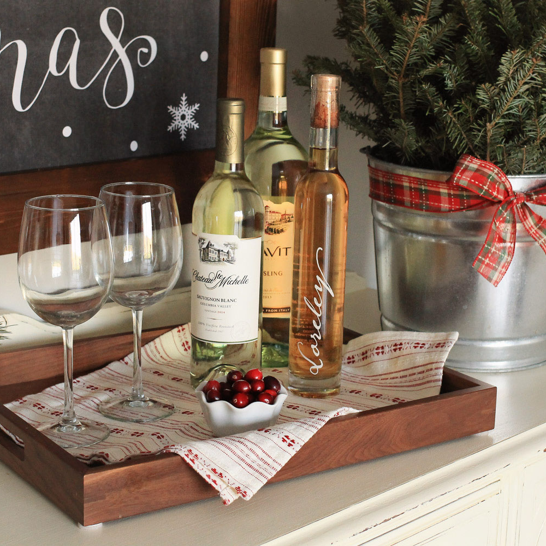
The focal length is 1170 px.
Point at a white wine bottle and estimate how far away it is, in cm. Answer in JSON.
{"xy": [277, 195], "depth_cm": 128.4}
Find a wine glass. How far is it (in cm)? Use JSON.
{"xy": [66, 285], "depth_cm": 105.9}
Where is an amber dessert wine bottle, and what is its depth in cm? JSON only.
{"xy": [320, 254], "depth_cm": 117.2}
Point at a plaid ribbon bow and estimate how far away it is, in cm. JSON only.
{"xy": [490, 193], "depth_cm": 120.5}
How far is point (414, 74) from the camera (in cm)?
122.1
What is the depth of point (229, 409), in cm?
108.3
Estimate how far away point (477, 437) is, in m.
1.158
